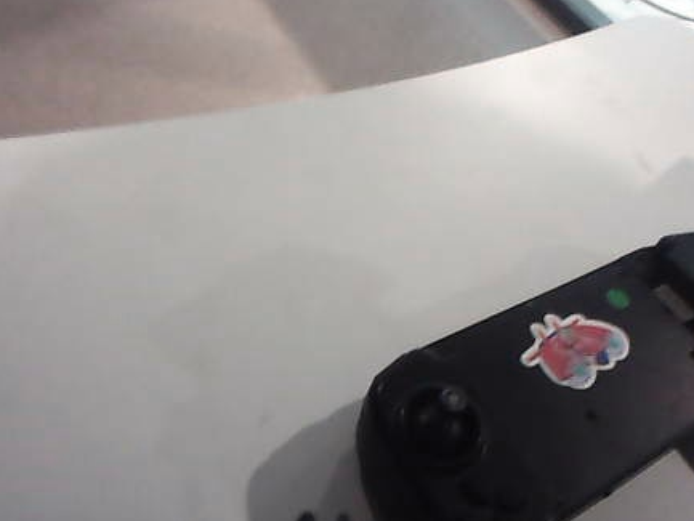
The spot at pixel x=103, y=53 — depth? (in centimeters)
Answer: 143.3 centimeters, roughly.
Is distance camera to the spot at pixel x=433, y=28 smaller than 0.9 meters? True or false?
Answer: False
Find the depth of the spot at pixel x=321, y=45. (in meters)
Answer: Roughly 1.589 meters.
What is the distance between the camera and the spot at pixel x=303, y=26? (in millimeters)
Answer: About 1619 millimeters from the camera.
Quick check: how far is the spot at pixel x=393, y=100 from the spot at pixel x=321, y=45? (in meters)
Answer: Best guess: 1.212 meters.
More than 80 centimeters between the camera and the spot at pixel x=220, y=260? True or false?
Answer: False
